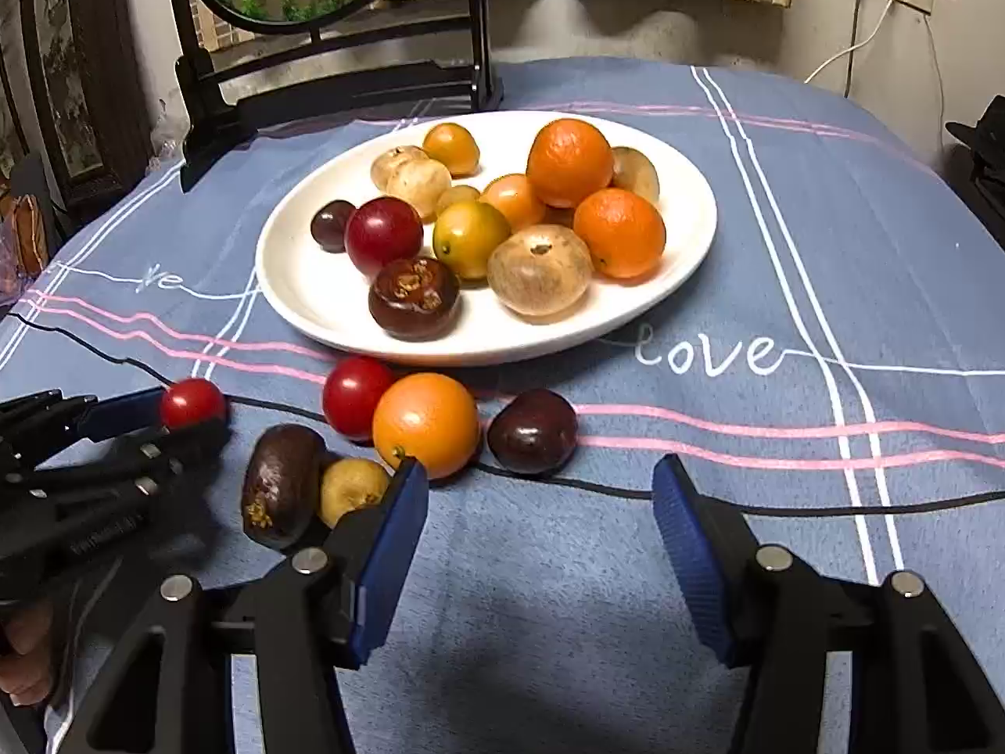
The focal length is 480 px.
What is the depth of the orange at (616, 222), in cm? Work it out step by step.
True size ≈ 4.3 cm
Edges: (599, 191), (645, 272)
Size in pixels = √((645 - 599)² + (272 - 191)²) = 93 px
Distance = focal length · true size / size in pixels = 480 · 4.3 / 93 = 22.2 cm
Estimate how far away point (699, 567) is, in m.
0.083
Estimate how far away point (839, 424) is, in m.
0.160
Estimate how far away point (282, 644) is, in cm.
5.3
